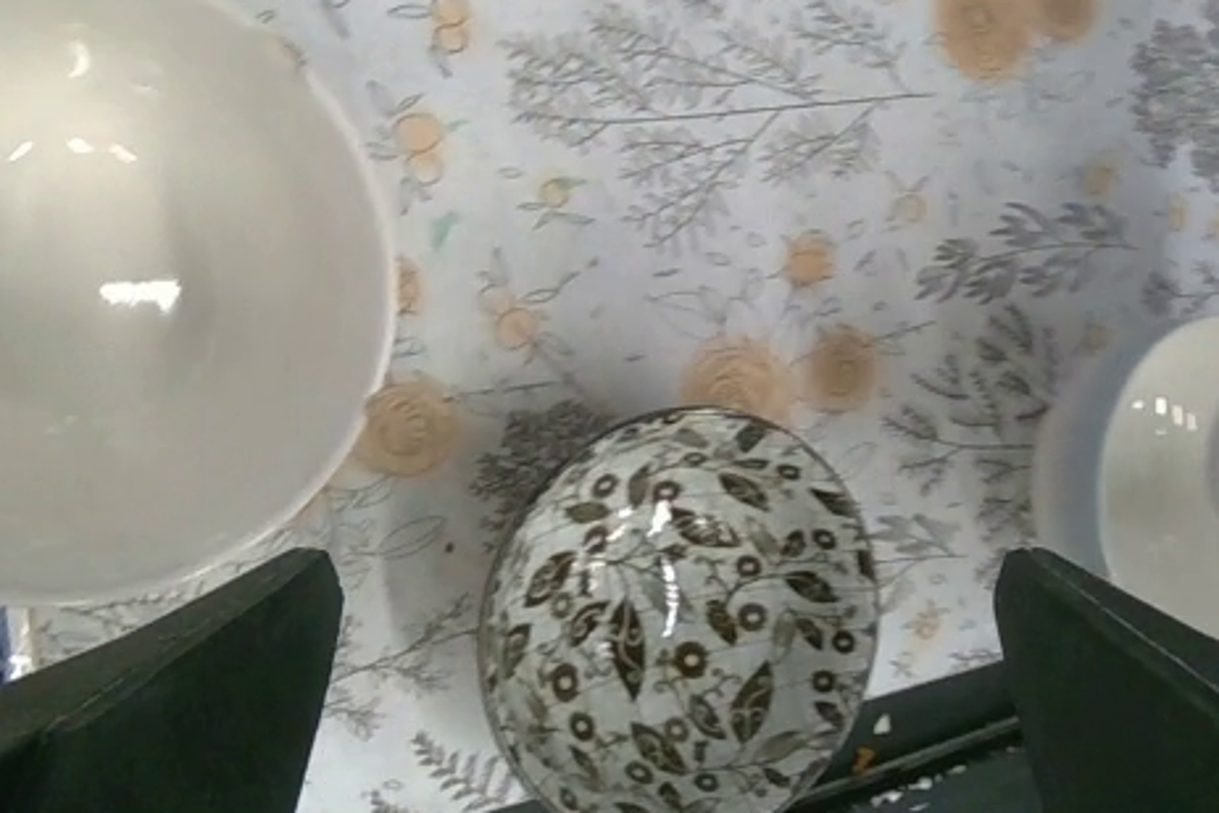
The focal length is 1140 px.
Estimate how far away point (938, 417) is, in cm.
40.2
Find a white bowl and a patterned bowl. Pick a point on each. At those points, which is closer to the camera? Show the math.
White bowl: pixel (14, 235), depth: about 23.9 cm
Patterned bowl: pixel (680, 601), depth: about 34.7 cm
Depths: 23.9 < 34.7
Closer: white bowl
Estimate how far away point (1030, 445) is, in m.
0.42
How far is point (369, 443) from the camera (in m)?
0.31
